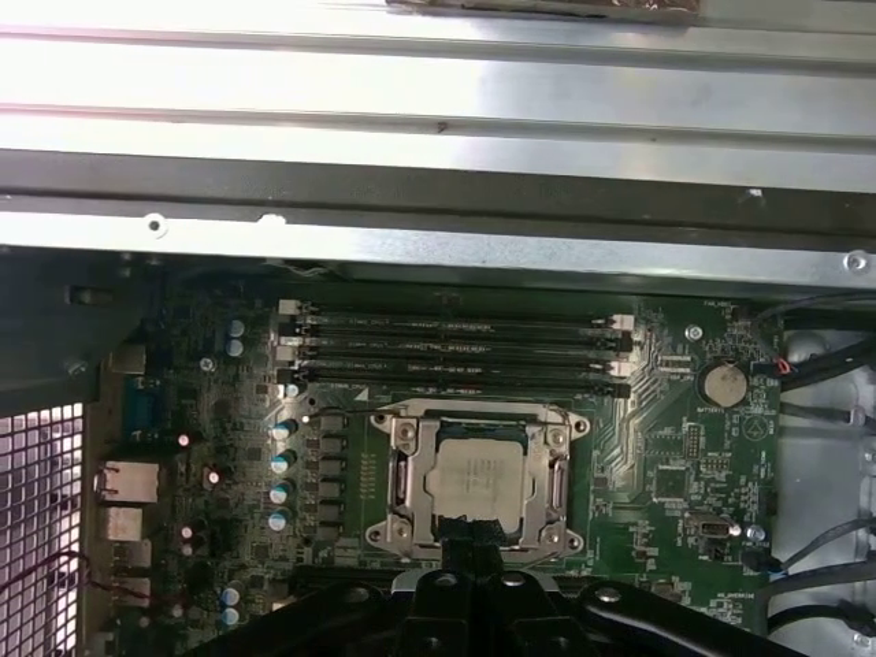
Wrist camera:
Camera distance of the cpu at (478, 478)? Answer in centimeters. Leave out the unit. 25
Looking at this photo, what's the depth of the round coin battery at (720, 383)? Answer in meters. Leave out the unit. 0.25
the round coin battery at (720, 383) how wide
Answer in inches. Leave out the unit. 1
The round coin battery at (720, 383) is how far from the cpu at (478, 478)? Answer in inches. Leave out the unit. 5
